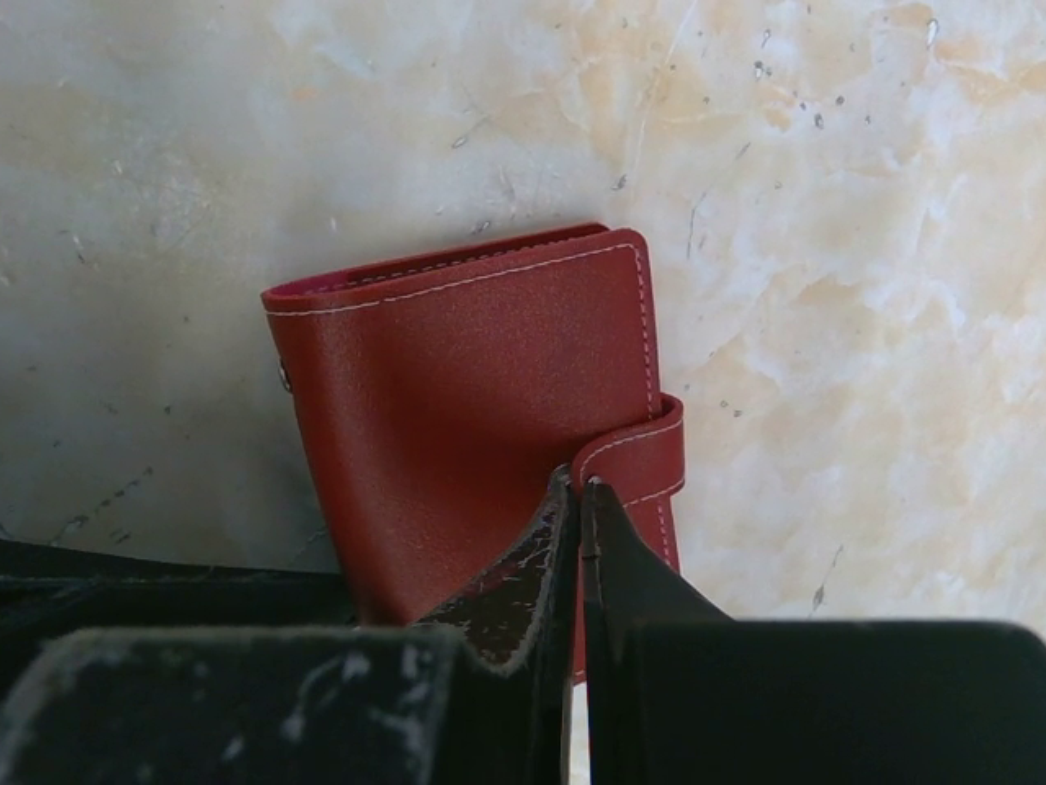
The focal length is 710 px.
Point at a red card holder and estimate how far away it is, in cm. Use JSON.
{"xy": [471, 352], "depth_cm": 13.9}
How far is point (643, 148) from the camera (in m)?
0.158
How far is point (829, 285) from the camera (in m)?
0.189
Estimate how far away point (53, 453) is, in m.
0.132
